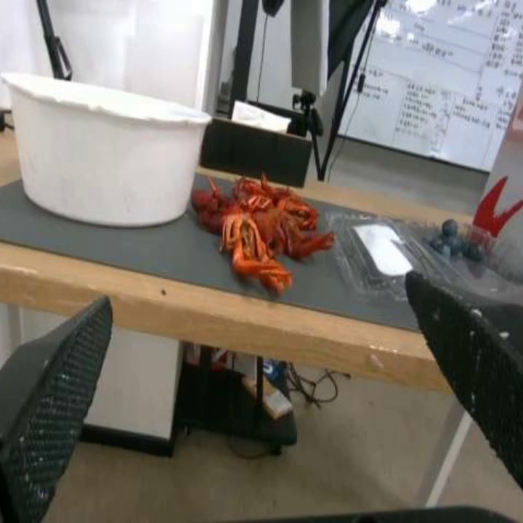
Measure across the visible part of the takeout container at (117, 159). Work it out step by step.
Physical size ≈ 18.0 cm
Edge pixels: (16, 138), (194, 175)
Size in the image = √((194 − 16)² + (175 − 138)²) = 182 px
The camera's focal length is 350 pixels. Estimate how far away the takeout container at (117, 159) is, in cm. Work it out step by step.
Distance from the camera = focal length × physical size ÷ size in the image = 350 × 18.0 ÷ 182 = 34.6 cm
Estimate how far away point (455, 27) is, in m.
2.357
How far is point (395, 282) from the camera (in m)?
0.341
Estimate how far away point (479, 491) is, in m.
1.269
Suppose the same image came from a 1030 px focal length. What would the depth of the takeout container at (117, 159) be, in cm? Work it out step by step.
Distance from the camera = focal length × physical size ÷ size in the image = 1030 × 18.0 ÷ 182 = 101.9 cm
